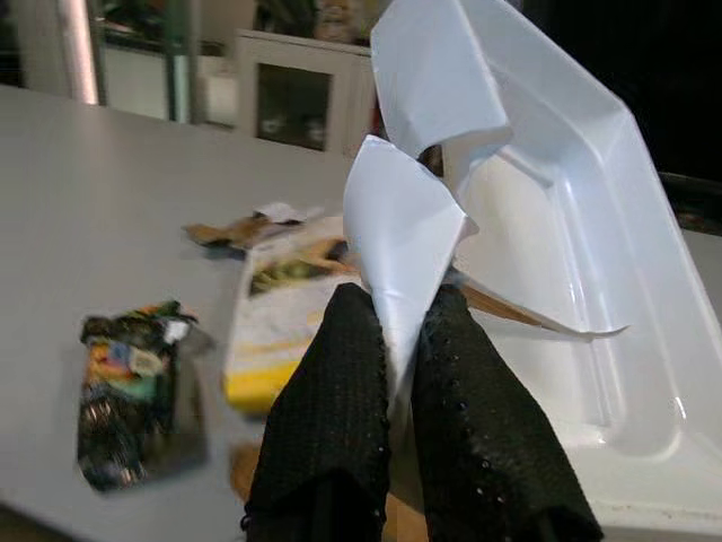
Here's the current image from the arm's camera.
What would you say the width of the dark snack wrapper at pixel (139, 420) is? 6.1 cm
